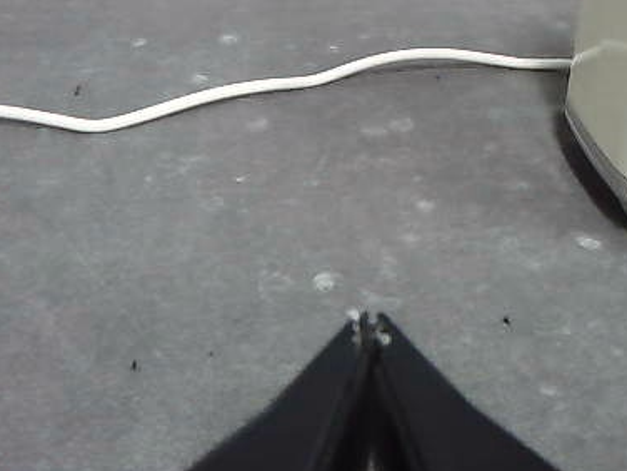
| viewer distance to the surface at x=612, y=154 (m) | 0.342 |
| depth at the surface at x=119, y=410 (m) | 0.279 |
| the surface at x=421, y=338 range from camera (m) | 0.299 |
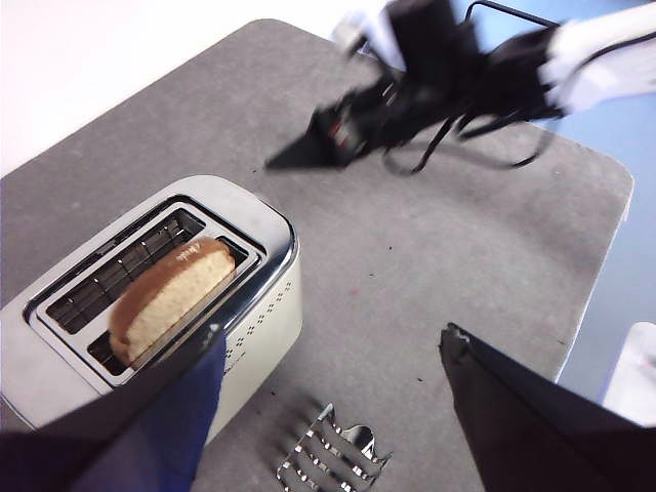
| viewer distance to the surface at x=22, y=241 (m) | 0.622 |
| depth at the bread at x=169, y=297 (m) | 0.346 |
| the surface at x=626, y=21 range from camera (m) | 0.331 |
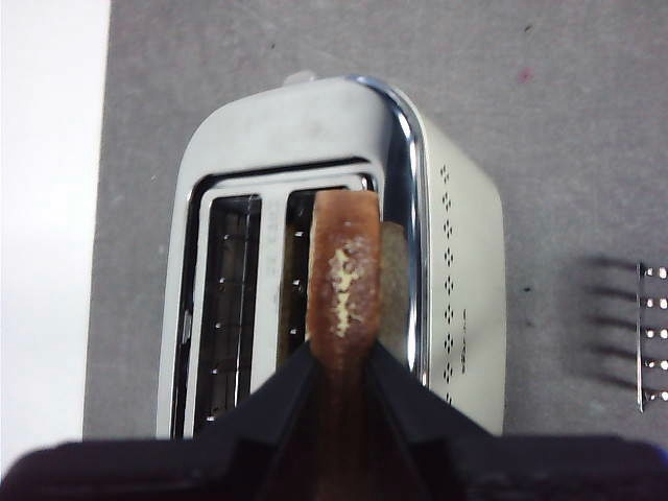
| viewer distance to the toaster at x=459, y=240 (m) | 0.243 |
| depth at the crust at x=344, y=277 (m) | 0.112 |
| the surface at x=6, y=204 range from camera (m) | 0.529 |
